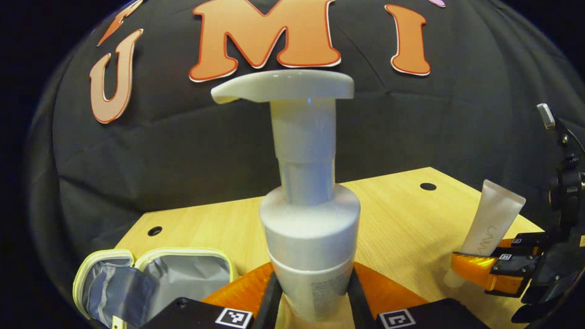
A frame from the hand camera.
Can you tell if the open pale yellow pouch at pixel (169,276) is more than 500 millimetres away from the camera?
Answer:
no
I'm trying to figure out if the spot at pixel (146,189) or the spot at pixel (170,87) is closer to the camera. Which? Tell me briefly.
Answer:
The spot at pixel (170,87) is closer.
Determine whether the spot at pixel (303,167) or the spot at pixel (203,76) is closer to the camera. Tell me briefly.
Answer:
Should be the spot at pixel (303,167).
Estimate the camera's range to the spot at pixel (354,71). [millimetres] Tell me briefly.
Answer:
I'd estimate 470 millimetres.
